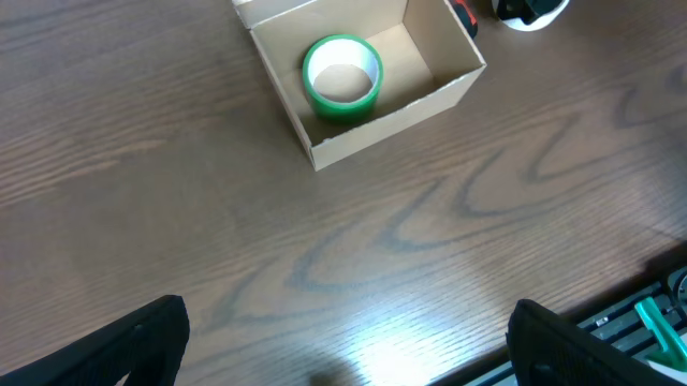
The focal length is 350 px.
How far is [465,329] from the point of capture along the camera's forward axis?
38.9cm

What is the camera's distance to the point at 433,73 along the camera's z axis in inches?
17.11

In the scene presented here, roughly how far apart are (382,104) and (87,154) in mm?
362

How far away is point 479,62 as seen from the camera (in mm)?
339

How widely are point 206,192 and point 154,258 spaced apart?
9.5 cm

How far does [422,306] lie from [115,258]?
1.162ft

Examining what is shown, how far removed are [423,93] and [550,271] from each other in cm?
25.9

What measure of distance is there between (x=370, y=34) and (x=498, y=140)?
0.209 m

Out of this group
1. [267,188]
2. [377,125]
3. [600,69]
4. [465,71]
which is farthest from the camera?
[600,69]

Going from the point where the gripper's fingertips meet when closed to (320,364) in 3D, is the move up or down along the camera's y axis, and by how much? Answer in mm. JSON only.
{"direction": "down", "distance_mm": 154}

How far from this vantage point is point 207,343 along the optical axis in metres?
0.382

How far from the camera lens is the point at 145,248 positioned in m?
0.398

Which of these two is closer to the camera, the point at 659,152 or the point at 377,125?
the point at 377,125

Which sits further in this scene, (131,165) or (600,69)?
(600,69)

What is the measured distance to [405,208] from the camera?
41.0cm

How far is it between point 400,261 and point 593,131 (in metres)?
0.292

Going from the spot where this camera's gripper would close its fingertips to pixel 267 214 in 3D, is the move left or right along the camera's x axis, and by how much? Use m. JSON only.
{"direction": "left", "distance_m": 0.090}

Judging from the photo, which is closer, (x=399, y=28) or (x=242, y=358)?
(x=242, y=358)

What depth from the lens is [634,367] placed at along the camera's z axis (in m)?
0.060

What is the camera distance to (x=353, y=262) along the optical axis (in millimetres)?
399

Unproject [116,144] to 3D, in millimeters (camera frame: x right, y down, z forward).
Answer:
(-277, -59, 417)

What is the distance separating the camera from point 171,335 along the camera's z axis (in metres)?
0.089

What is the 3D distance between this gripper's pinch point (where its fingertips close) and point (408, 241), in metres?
0.319

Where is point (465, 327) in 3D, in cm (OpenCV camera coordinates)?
(13.4, 15.1, 39.0)

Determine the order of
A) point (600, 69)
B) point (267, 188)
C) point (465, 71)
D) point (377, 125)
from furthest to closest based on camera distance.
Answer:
point (600, 69), point (267, 188), point (465, 71), point (377, 125)

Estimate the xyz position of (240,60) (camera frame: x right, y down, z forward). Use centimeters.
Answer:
(-13.2, -16.8, 43.8)

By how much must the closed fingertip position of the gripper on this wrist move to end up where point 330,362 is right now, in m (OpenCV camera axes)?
(-0.016, 0.153, 0.286)
